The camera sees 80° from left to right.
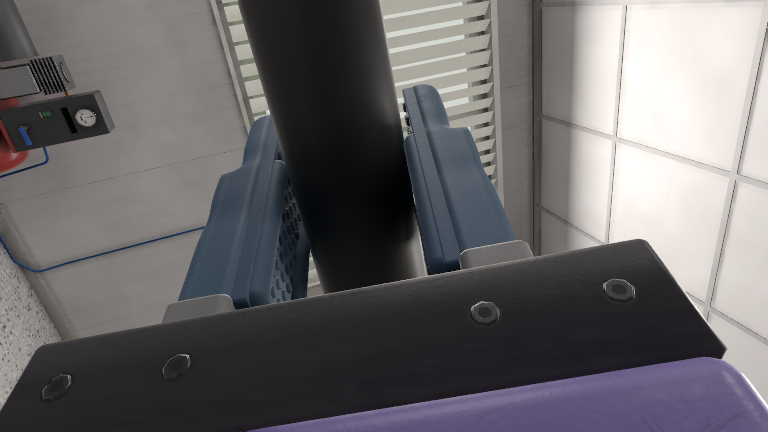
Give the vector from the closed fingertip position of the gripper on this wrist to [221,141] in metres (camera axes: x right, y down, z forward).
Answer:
(-0.822, -0.357, 2.218)

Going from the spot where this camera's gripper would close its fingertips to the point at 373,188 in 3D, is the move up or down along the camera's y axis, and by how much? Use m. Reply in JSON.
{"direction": "down", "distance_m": 0.019}

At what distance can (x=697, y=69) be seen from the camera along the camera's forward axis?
1.811m

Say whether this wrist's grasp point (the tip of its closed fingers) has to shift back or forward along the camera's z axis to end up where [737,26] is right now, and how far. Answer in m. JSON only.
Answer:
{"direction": "forward", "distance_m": 1.477}

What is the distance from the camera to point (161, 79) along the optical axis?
217.8 centimetres

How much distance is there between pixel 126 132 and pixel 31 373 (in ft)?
8.165

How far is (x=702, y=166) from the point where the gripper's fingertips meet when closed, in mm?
2192

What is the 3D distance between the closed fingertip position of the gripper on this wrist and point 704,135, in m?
2.163

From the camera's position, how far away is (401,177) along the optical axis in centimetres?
11.8

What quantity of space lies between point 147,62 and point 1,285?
1212mm

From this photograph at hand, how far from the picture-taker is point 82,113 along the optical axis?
1776 millimetres

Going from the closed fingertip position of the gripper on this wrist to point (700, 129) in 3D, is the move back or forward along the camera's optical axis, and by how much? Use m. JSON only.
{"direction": "forward", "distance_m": 1.715}

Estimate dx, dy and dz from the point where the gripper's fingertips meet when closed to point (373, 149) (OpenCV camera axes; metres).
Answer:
(0.008, 0.010, -0.042)

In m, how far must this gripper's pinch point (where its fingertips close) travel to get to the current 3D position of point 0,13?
2.119

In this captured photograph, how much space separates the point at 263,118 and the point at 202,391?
0.096 m

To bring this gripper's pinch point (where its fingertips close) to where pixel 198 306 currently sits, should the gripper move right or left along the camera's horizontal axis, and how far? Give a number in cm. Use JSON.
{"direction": "left", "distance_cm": 2.3}

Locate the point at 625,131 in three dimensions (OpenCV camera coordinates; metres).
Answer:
(1.171, -0.410, 2.242)

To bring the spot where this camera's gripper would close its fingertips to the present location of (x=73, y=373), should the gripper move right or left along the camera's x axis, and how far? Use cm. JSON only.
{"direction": "left", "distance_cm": 3.5}

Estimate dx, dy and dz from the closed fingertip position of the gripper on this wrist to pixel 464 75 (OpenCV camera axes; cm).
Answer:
(46.1, -76.1, 243.7)

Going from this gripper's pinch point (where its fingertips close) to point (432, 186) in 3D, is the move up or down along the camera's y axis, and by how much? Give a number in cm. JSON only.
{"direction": "down", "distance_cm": 1.9}
